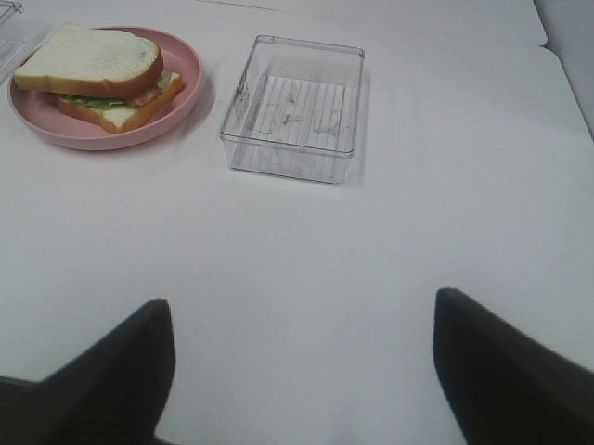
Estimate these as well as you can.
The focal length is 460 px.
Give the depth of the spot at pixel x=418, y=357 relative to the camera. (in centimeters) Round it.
36 centimeters from the camera.
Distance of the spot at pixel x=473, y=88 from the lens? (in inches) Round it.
24 inches.
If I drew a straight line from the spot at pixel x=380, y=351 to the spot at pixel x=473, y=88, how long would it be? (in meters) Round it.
About 0.39 meters.
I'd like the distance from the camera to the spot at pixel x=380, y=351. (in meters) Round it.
Estimated at 0.36 meters.
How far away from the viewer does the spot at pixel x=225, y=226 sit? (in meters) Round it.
About 0.43 meters from the camera.
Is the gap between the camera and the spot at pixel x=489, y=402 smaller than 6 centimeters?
no
